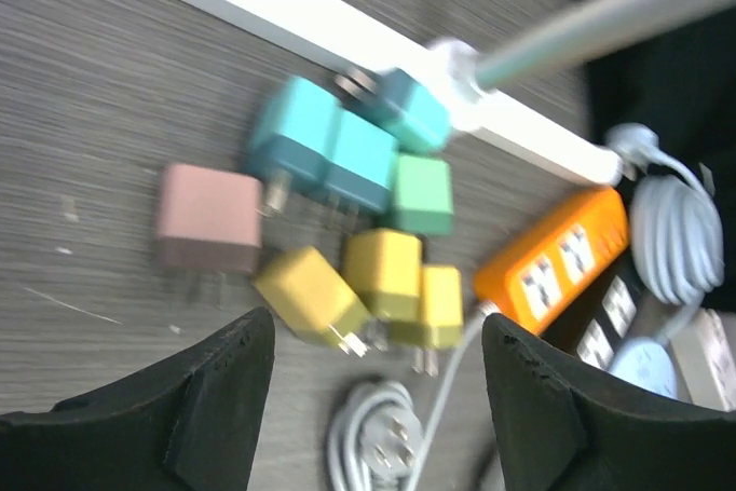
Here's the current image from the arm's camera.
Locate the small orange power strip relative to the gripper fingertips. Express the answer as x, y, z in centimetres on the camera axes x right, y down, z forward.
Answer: (10.4, -0.7, 16.5)
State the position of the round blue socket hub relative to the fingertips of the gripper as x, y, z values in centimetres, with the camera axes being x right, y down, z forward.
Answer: (21.8, 6.7, 23.6)
